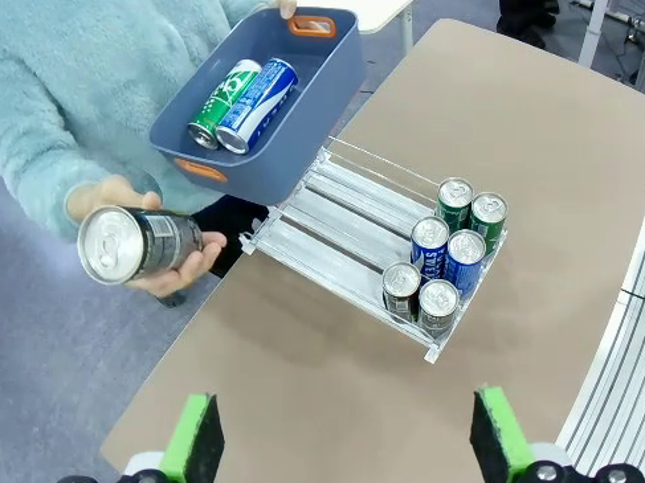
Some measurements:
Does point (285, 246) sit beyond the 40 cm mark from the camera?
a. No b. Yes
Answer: b
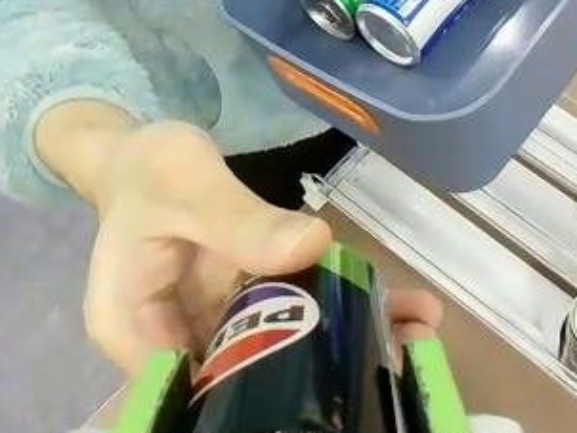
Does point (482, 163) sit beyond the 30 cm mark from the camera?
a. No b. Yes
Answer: b
